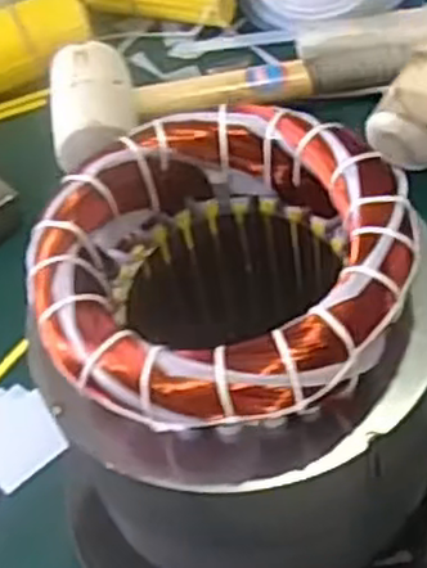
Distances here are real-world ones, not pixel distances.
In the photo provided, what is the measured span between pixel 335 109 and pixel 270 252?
24.6cm

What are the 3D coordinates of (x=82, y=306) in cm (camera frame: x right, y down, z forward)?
(-4.3, 0.8, 30.1)

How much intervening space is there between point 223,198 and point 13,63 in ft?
1.150

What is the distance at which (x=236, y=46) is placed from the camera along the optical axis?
2.210 ft

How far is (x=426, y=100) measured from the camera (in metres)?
0.488

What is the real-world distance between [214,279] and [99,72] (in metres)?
0.252

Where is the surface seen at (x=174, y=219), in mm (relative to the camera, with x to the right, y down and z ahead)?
(-15, -26, 365)

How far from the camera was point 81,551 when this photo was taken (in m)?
0.430

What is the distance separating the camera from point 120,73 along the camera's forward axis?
607 mm

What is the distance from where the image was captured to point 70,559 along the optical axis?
0.430 m

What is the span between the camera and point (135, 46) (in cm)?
68.3

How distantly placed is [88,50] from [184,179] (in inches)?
10.94

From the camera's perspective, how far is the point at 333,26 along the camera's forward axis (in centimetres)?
63.1

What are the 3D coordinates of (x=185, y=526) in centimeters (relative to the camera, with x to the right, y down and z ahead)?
(-1.1, 9.8, 35.8)

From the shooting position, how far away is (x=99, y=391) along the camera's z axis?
0.946 ft

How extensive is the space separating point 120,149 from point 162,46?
36.4 centimetres

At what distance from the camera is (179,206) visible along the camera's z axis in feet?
1.195
